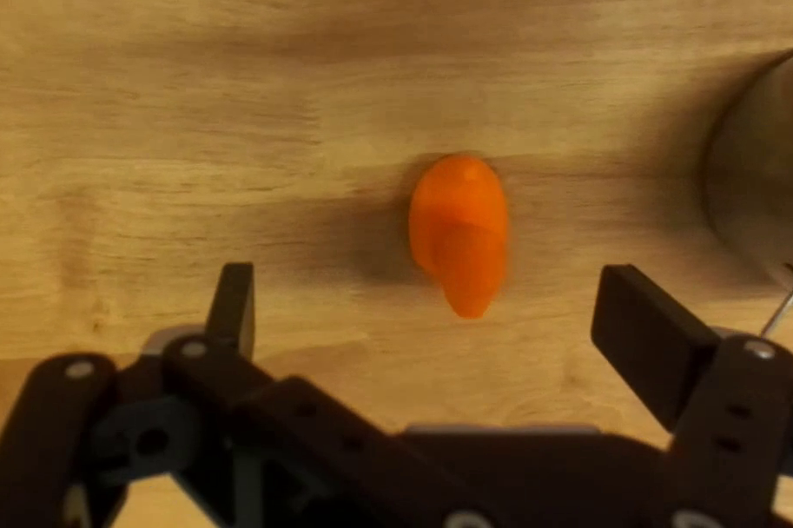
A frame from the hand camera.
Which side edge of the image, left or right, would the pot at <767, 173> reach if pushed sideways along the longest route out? left
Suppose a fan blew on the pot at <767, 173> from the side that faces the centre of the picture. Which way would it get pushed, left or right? right
